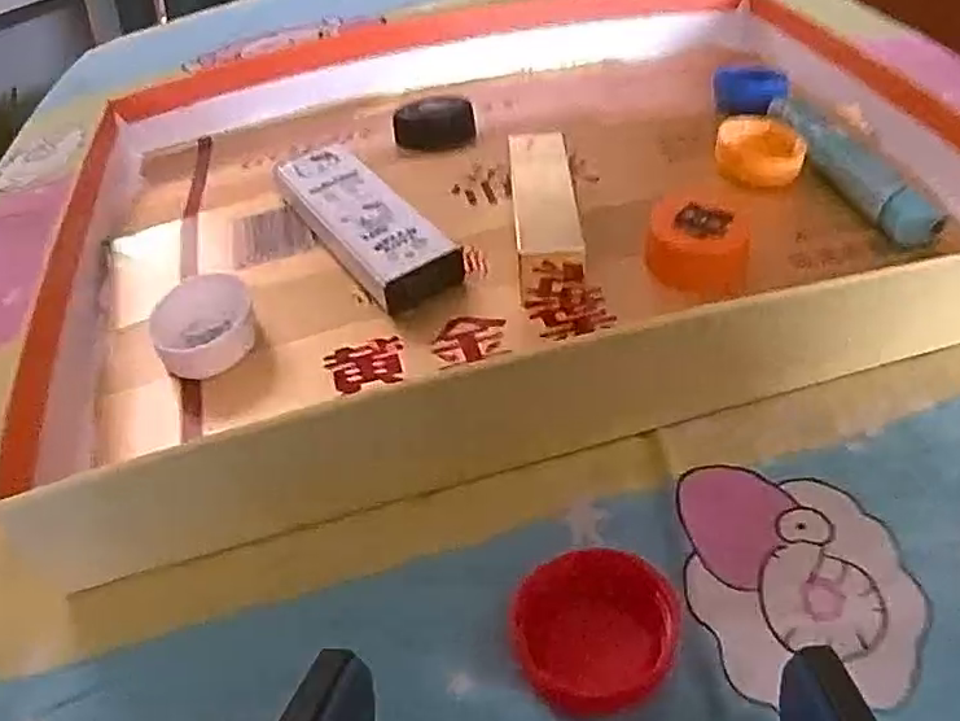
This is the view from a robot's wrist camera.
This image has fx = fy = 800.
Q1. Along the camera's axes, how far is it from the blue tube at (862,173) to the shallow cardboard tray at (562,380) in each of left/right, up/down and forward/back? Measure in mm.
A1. 96 millimeters left, 78 millimeters down, 80 millimeters back.

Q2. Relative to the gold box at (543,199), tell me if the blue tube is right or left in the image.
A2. Right.

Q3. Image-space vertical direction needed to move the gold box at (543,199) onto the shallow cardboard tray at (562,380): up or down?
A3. Down.

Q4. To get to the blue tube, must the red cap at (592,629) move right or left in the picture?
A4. Right.

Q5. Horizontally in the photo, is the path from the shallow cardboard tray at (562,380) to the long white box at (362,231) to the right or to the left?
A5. Left.

